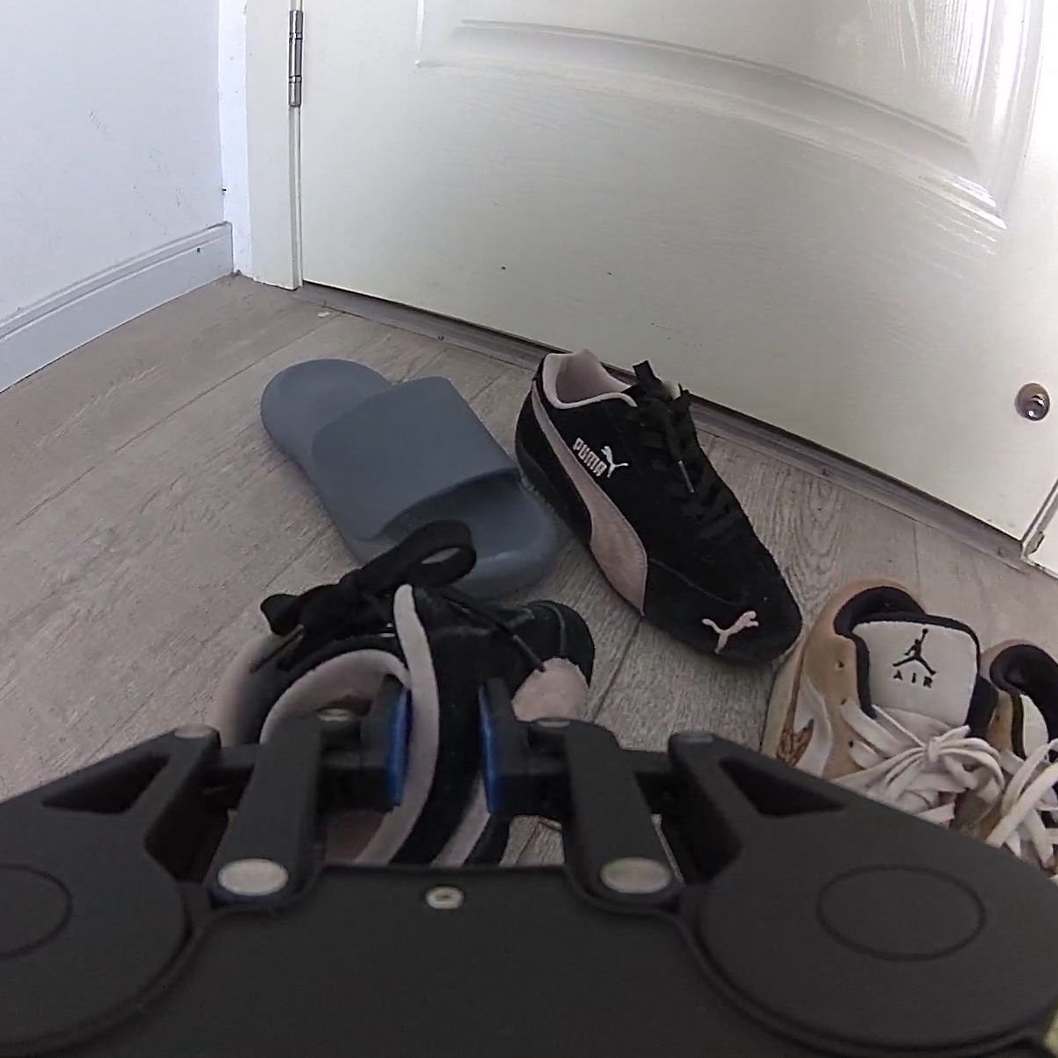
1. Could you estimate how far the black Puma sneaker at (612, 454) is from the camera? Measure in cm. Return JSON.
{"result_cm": 38.3}
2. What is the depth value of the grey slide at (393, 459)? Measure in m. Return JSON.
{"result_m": 0.376}
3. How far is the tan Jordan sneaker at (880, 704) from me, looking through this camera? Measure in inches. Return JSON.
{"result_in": 9.3}
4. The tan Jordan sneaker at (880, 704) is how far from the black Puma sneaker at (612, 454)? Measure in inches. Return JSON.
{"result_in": 8.4}
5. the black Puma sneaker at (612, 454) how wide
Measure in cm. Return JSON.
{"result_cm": 9.3}
